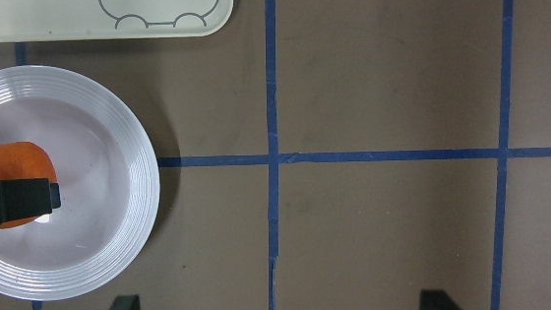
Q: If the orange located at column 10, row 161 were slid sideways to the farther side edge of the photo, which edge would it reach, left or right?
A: right
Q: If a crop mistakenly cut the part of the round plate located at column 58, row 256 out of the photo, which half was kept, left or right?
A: right
